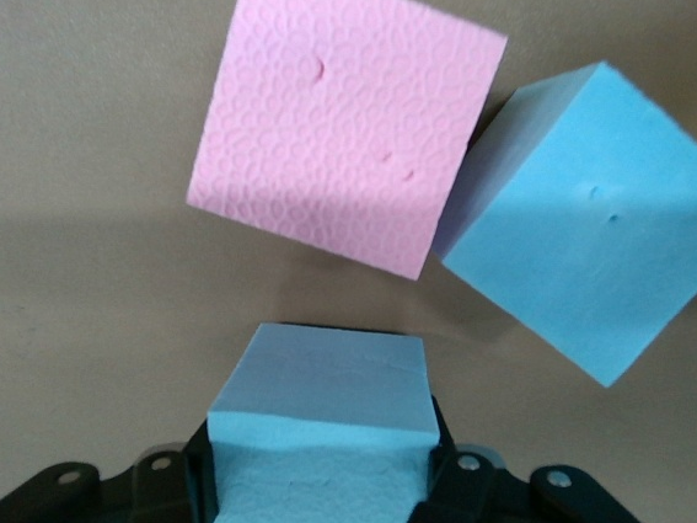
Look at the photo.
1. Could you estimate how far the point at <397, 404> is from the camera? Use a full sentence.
The point at <397, 404> is at a depth of 13.9cm.
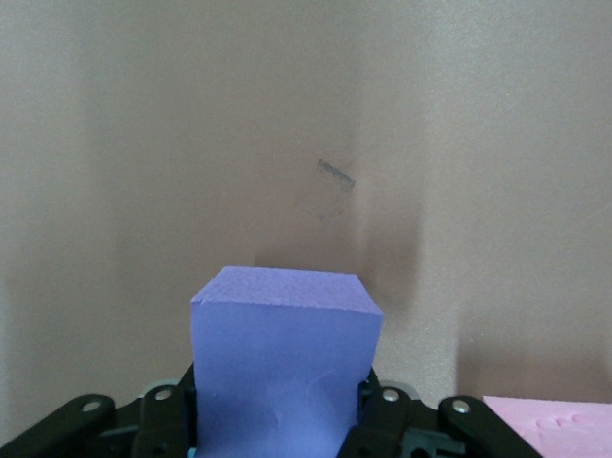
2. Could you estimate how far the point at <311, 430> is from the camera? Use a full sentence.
The point at <311, 430> is at a depth of 12.2cm.
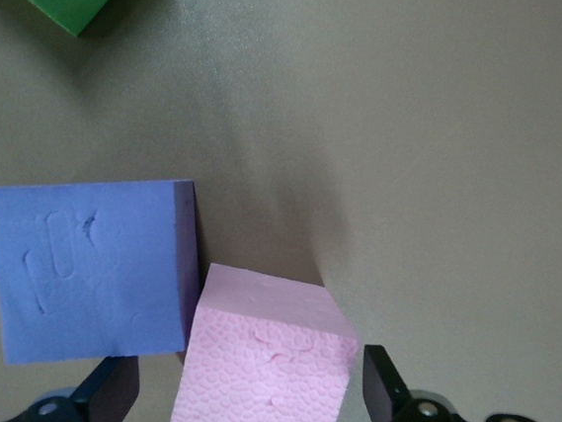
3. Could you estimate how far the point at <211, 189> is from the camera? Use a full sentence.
The point at <211, 189> is at a depth of 18.7cm.
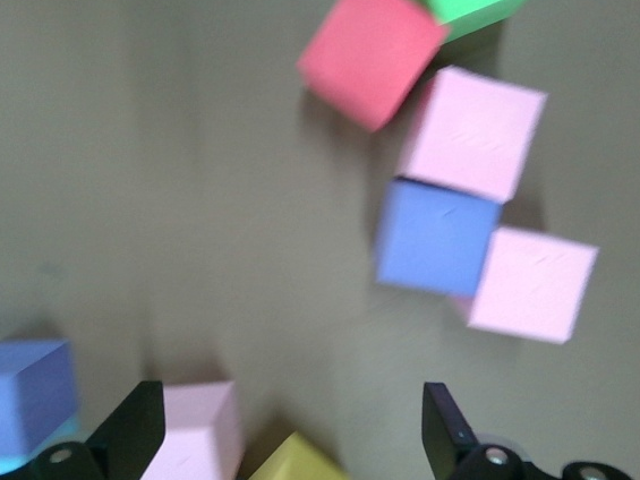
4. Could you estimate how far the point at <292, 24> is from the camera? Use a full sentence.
The point at <292, 24> is at a depth of 30.1cm.
